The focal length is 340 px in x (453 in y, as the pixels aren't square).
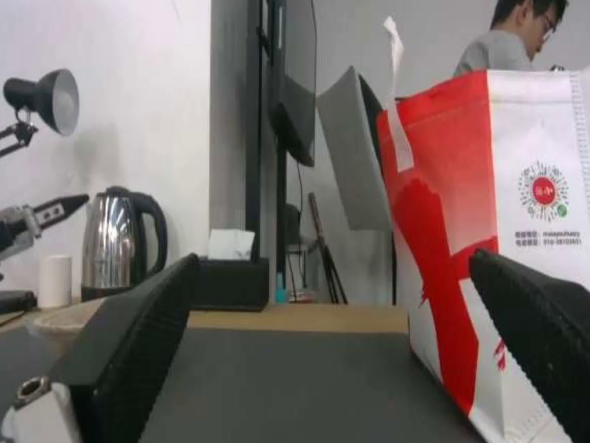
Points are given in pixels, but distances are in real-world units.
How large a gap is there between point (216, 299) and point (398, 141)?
0.603m

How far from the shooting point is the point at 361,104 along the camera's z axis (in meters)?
1.739

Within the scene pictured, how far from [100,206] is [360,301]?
291.2 cm

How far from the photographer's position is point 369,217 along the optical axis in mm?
2057

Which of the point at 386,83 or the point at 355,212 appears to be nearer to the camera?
the point at 355,212

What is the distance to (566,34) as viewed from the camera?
9.560 feet

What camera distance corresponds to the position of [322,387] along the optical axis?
1.519 ft

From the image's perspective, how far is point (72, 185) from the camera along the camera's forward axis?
1035 mm

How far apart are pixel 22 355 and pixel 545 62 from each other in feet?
12.246

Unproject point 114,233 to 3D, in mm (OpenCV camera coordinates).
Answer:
(-455, 24, 870)

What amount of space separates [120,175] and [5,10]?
0.529m

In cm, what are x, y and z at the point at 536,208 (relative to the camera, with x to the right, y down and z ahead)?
(23.1, -1.0, 31.4)

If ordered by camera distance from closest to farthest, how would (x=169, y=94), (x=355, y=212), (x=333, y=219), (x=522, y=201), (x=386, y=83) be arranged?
(x=522, y=201), (x=169, y=94), (x=355, y=212), (x=386, y=83), (x=333, y=219)

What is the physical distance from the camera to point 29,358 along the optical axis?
56.0 cm

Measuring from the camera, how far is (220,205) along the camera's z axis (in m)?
1.052

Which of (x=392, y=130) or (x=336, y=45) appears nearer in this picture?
(x=392, y=130)

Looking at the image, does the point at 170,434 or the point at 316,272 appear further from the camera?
the point at 316,272

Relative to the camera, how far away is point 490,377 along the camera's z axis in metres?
0.318

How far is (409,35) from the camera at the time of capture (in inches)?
126.05

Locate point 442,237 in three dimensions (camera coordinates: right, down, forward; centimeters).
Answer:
(15.8, 1.3, 35.6)

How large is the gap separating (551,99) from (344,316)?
23.16 inches

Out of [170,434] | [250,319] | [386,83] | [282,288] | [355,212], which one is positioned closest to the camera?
[170,434]

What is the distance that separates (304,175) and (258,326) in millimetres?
2822
